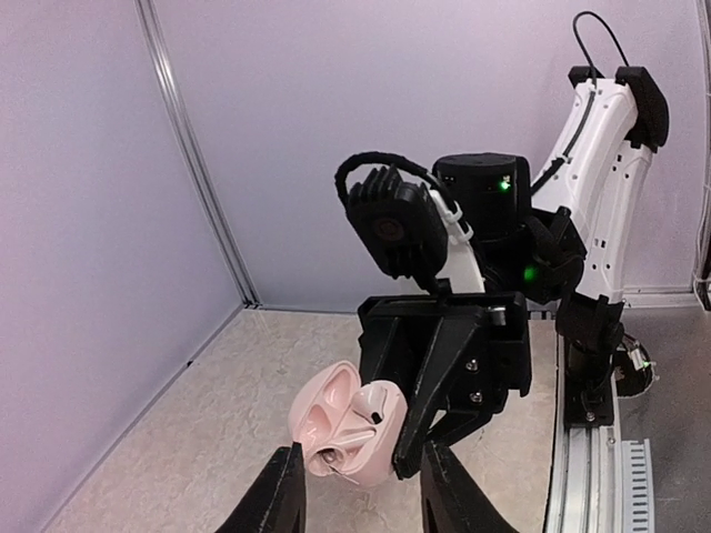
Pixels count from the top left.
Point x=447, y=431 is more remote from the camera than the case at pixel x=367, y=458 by 4.6 centimeters.
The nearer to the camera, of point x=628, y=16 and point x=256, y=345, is point x=628, y=16.
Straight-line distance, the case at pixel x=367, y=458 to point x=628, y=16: 64.3 centimeters.
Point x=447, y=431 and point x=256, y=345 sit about 65.6 centimeters from each other.
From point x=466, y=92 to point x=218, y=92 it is 49.9 centimeters.
